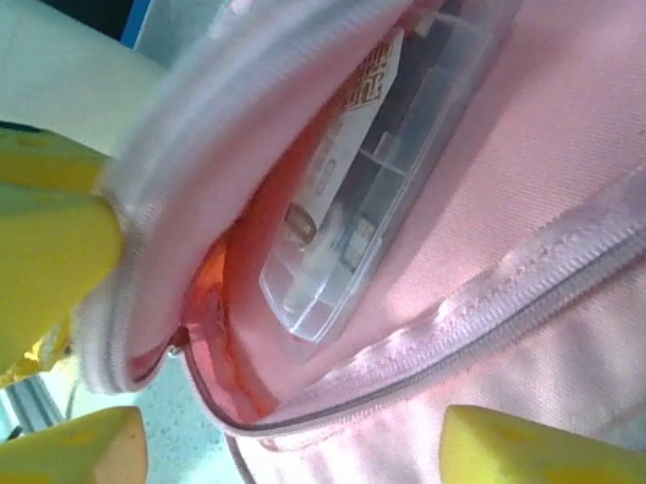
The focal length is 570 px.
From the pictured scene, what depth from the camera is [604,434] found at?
0.139 metres

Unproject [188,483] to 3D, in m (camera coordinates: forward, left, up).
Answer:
(0.400, 0.096, -0.172)

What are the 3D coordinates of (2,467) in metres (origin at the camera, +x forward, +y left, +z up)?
(0.070, 0.041, -0.029)

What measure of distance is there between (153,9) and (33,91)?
21.6 centimetres

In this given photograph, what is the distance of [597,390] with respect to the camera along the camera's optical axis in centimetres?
14.0

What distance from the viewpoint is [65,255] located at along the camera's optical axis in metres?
0.114

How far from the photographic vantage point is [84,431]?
8.0cm

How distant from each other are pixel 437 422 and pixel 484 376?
0.065ft

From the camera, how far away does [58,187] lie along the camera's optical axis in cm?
14.1

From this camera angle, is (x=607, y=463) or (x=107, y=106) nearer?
(x=607, y=463)

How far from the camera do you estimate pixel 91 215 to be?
0.118 m

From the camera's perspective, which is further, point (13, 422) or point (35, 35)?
point (13, 422)

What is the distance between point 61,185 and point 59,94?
1.286ft

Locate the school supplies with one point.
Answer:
[398,162]

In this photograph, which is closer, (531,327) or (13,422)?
(531,327)

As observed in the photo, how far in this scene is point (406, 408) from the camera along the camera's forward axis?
169 millimetres

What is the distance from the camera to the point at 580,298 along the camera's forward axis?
0.143 metres

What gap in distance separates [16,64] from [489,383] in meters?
0.458
